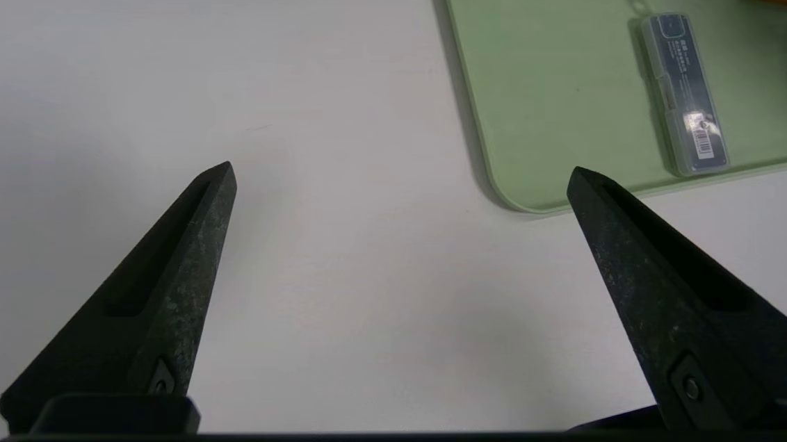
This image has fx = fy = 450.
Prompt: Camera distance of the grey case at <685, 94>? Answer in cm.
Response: 32.6cm

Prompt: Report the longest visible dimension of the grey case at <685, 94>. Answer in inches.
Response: 4.9in

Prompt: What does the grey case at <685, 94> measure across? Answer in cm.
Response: 3.6cm

